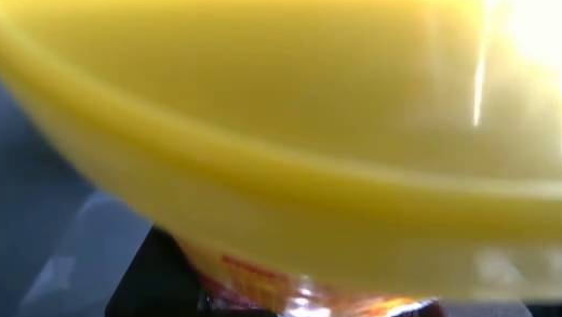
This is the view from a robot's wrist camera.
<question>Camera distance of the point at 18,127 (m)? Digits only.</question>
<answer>0.285</answer>
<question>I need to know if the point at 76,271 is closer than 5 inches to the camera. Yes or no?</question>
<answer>no</answer>
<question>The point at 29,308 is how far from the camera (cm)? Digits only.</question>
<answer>22.3</answer>
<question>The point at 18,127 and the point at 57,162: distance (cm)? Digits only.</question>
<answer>5.0</answer>
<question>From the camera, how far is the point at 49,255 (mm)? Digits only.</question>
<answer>242</answer>
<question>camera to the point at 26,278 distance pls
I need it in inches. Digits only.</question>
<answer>9.1</answer>
